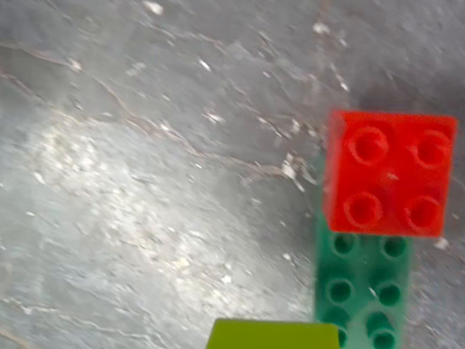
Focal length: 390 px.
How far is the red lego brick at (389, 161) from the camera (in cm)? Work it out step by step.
True size ~ 3.1 cm
Opposite edges: (385, 234), (392, 113)
Size in pixels = sqrt((392 - 385)**2 + (234 - 113)**2) = 121 px
Depth = focal length * true size / size in pixels = 390 * 3.1 / 121 = 10.0 cm
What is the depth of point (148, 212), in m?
0.151
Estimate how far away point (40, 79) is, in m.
0.142
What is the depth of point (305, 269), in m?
0.154
